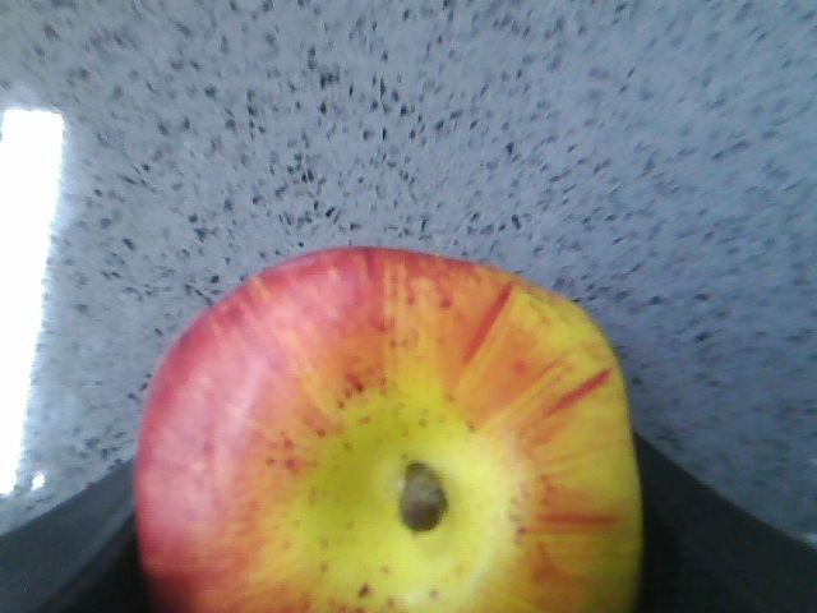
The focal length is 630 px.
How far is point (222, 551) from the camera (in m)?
0.07
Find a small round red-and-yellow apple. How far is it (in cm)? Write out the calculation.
Position in the image: (387, 428)
Opposite edges: (142, 430), (629, 430)
Apparent span = 629 − 142 = 487 px
Real span ≈ 6.0 cm
Depth = focal length × real span ÷ apparent span = 630 × 6.0 ÷ 487 = 7.8 cm
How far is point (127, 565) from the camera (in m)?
0.07
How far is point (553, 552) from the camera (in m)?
0.08
